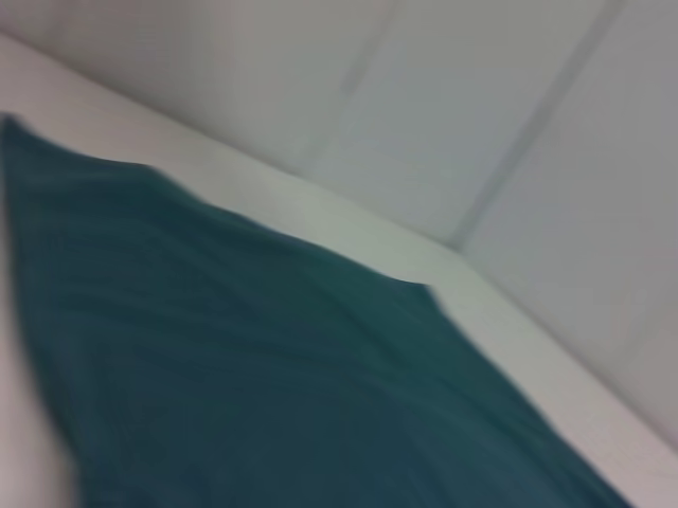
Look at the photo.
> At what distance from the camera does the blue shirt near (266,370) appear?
42.9 cm
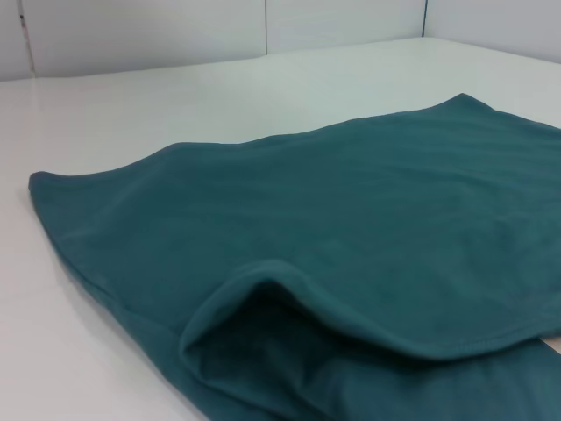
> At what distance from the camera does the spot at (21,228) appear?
40.1 cm
